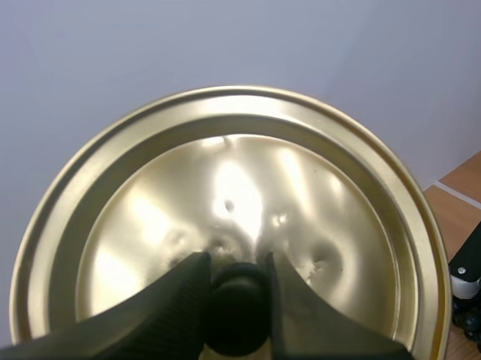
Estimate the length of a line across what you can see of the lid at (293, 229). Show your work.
Physical span ≈ 16.5 cm
Opposite edges: (39, 204), (442, 244)
Span in the image = sqrt((442 - 39)^2 + (244 - 204)^2) = 405 px
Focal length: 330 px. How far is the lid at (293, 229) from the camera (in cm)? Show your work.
Depth = focal length * physical span / span in the image = 330 * 16.5 / 405 = 13.4 cm
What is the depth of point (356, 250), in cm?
14.4
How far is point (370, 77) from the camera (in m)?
0.46
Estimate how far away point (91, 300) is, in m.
0.14
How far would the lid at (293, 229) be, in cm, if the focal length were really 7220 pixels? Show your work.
Depth = focal length * physical span / span in the image = 7220 * 16.5 / 405 = 294.1 cm
